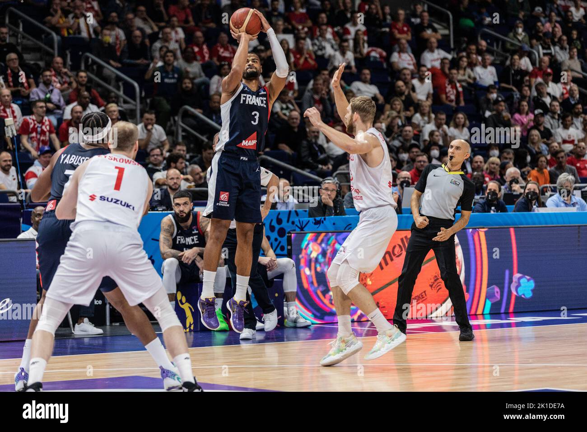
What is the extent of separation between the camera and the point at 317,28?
1909 centimetres

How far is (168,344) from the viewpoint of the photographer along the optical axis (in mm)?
5402

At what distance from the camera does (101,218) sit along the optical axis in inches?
210

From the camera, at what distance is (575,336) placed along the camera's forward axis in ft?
30.0

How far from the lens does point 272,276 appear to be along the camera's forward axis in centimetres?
1059

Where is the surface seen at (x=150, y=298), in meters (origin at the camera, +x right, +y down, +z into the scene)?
(-0.92, 0.54, 5.42)

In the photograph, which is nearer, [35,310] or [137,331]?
[137,331]

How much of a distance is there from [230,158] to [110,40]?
9358mm

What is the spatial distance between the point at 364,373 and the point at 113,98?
9919mm

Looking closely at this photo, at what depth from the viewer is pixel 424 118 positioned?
18.3 meters

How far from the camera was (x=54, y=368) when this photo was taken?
7.42m

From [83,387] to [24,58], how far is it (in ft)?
37.5

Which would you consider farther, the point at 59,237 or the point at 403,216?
the point at 403,216

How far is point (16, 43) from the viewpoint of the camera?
53.4ft

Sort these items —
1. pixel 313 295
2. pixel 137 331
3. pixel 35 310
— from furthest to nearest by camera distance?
pixel 313 295
pixel 35 310
pixel 137 331

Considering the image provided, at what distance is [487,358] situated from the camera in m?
7.64

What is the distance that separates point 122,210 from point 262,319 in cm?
559

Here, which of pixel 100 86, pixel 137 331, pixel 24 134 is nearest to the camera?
pixel 137 331

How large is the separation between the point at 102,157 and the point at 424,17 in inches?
657

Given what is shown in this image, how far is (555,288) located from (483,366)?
224 inches

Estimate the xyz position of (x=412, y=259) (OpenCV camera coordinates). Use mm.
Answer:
(1339, 487, 9484)

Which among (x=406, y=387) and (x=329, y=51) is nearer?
(x=406, y=387)

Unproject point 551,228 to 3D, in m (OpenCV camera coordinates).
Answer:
(3.75, 0.19, 12.23)
